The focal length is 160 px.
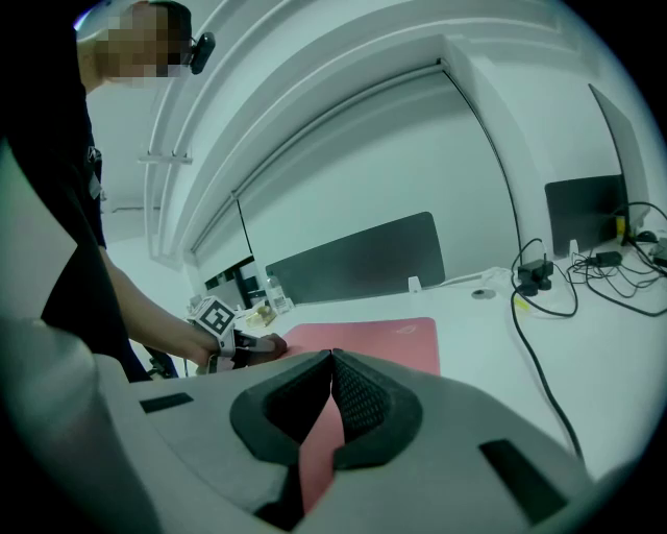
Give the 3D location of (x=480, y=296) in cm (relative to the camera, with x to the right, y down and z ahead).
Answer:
(38.8, 6.8, 32.6)

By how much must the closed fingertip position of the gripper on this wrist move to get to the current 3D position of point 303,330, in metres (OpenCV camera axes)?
(-0.094, 0.144, 0.398)

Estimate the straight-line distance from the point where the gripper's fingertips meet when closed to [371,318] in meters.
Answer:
0.366

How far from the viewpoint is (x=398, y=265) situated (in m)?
0.512

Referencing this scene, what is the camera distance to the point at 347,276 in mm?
612

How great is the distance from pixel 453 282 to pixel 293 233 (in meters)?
0.935

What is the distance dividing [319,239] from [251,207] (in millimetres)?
724

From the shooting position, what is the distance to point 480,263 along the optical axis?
0.574 metres

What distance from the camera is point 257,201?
1.130 meters

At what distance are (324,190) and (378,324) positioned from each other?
2.554 feet

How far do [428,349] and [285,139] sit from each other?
4.232 ft

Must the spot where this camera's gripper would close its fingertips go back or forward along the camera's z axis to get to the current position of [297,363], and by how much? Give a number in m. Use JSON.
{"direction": "back", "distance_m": 0.025}

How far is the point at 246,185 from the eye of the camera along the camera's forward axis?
44.68 inches

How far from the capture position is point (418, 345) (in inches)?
10.55

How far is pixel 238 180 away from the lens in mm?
1115

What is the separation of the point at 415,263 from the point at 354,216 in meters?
0.449

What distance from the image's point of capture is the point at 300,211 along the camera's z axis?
0.963 metres

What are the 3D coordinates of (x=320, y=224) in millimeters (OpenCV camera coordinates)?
(-81, -276, 921)

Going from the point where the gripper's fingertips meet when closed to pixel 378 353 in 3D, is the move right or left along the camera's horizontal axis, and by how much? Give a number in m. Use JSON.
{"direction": "right", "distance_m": 0.097}

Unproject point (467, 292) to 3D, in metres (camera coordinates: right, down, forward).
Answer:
(0.384, 0.062, 0.375)

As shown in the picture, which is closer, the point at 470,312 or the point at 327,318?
the point at 470,312

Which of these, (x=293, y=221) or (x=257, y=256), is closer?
(x=293, y=221)

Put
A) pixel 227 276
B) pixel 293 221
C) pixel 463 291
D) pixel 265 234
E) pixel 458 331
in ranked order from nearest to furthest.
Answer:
pixel 458 331
pixel 463 291
pixel 293 221
pixel 265 234
pixel 227 276

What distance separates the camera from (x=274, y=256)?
117.4cm

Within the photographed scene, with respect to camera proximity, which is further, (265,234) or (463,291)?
(265,234)

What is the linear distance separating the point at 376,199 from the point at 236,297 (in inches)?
45.94

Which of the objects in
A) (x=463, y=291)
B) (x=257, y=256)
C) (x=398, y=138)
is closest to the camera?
(x=463, y=291)
